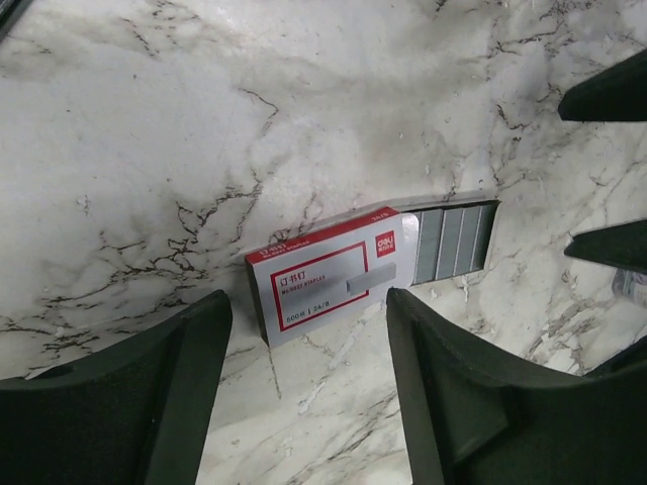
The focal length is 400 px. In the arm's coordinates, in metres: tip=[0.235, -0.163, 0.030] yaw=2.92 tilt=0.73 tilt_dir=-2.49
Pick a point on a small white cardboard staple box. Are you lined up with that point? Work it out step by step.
Small white cardboard staple box: pixel (313, 278)
Going straight down, the gripper lands at: (298, 289)
Gap right in the picture ≈ 0.008 m
Gap up in the picture ≈ 0.003 m
Picture right, in the arm's axes = (cos(yaw), sin(yaw)) = (cos(2.92), sin(2.92)) = (-0.976, 0.220)
Picture up, in the arm's axes = (-sin(yaw), cos(yaw)) = (-0.220, -0.976)
Move = gap right · picture right + gap up · picture up = 0.008 · (-0.976, 0.220) + 0.003 · (-0.220, -0.976) = (-0.008, -0.001) m
Goal = tip + move = (0.235, -0.163) + (-0.008, -0.001) = (0.227, -0.164) m
Distance to move = √((-0.008)² + (-0.001)²) = 0.008 m
Lined up (within 0.02 m)? 0.008 < 0.02, so yes
